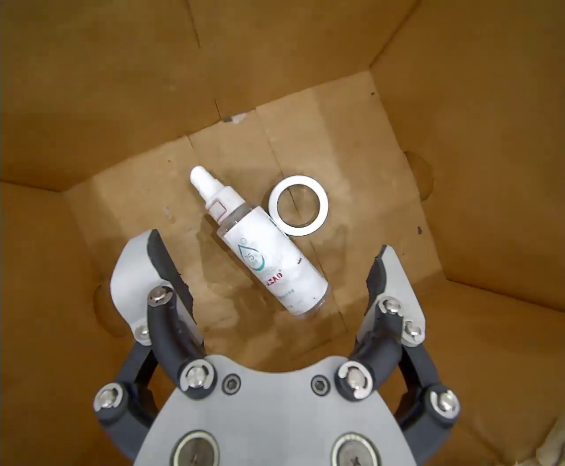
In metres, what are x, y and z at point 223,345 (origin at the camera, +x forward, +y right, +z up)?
(0.180, -0.044, -0.093)

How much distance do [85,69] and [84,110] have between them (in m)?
0.027

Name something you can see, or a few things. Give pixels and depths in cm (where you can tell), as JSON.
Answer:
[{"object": "white dropper bottle", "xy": [265, 251], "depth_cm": 14.9}, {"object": "open brown cardboard box", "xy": [484, 111]}, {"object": "flat metal ring", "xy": [300, 229]}]

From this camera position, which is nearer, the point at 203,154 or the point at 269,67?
the point at 269,67

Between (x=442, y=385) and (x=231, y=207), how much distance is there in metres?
0.141

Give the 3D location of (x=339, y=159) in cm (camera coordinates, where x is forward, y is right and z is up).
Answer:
(18.8, 5.8, 7.0)

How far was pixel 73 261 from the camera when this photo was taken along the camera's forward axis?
149 mm

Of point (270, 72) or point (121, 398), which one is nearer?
point (121, 398)

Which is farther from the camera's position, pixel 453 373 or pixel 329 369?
pixel 453 373

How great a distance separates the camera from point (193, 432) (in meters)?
0.050

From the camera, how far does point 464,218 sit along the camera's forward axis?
0.170 m

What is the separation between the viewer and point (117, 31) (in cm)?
8.5

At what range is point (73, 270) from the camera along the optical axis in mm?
145

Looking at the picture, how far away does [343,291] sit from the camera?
7.58 inches

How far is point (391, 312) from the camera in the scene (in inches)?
3.14

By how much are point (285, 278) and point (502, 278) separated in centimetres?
17.1

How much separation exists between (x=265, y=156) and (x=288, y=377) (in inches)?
6.49

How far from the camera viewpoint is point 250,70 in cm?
13.8
